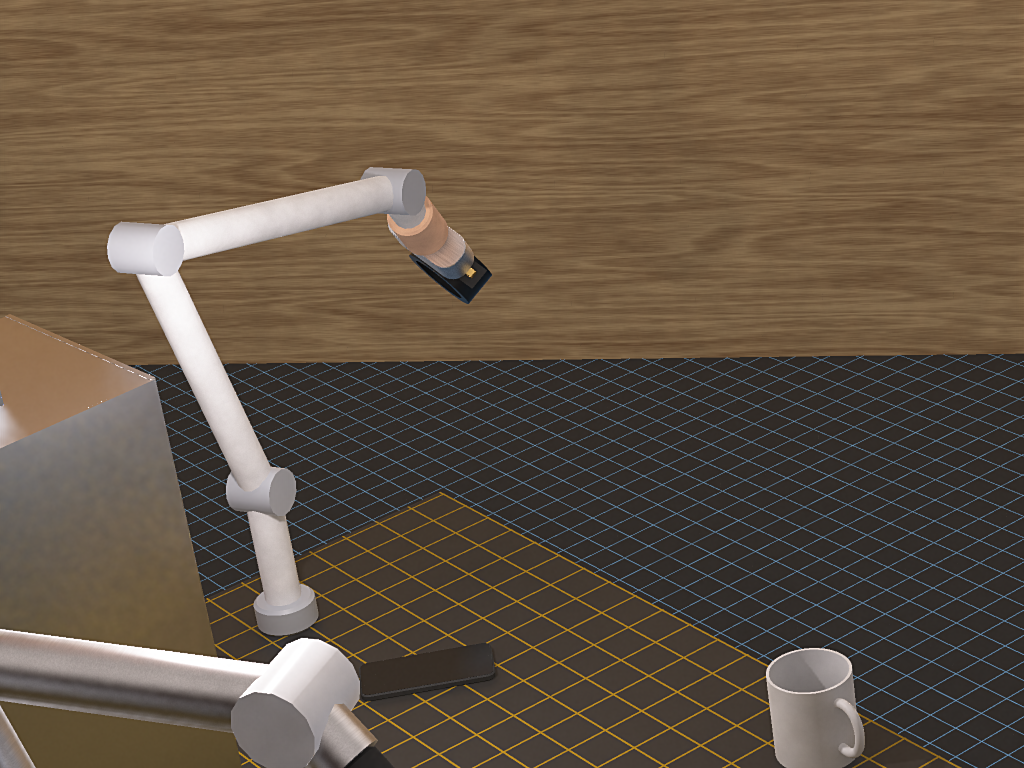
Does the spot at (842,701) fall at a range of less than 6m from the camera?
[1] No
[2] Yes
2
the spot at (435,170) vs the mug at (814,709), which is further away
[1] the spot at (435,170)
[2] the mug at (814,709)
1
Depth reading at the spot at (837,588)?
[1] 4.30m
[2] 2.27m
[3] 1.20m
[4] 8.13m
1
What's the depth to the phone at (426,672)?
[1] 2.90m
[2] 10.72m
[3] 5.58m
[4] 1.51m
1
Estimate, in the real 3D scene, the distance from the phone at (426,672) to the spot at (143,484).
[1] 0.21m
[2] 0.46m
[3] 0.04m
[4] 0.10m
2
Depth reading at the spot at (513,52)?
[1] 5.02m
[2] 13.97m
[3] 8.37m
[4] 23.30m
1
